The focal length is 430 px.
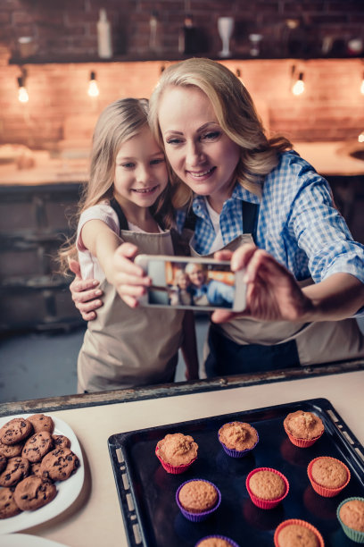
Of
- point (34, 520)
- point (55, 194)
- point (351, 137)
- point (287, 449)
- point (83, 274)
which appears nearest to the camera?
point (34, 520)

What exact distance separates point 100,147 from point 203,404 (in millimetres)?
702

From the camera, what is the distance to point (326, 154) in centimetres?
246

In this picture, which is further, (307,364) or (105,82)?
(105,82)

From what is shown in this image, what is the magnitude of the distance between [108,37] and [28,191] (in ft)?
3.90

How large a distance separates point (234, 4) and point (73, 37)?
111cm

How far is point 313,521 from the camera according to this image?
77cm

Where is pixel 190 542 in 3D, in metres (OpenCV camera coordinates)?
(0.01, 0.46, 0.74)

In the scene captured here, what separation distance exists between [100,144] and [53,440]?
72 centimetres

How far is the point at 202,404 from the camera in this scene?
1033mm

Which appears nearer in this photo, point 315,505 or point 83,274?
point 315,505

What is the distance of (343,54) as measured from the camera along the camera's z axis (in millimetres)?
2965

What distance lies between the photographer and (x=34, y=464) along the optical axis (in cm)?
86

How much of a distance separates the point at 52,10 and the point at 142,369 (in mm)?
2612

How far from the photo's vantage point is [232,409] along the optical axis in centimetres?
102

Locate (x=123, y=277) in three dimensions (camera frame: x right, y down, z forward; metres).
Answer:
(-0.10, 0.01, 0.76)

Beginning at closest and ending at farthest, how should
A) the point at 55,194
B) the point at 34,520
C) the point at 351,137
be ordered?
1. the point at 34,520
2. the point at 55,194
3. the point at 351,137

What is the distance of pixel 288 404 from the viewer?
1008 mm

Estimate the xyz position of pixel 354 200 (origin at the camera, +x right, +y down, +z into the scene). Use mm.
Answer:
(971, -409, 2395)

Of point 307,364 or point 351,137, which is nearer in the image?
point 307,364

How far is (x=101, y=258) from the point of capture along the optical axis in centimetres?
100

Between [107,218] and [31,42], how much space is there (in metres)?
2.28

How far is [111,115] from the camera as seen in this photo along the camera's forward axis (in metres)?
1.09
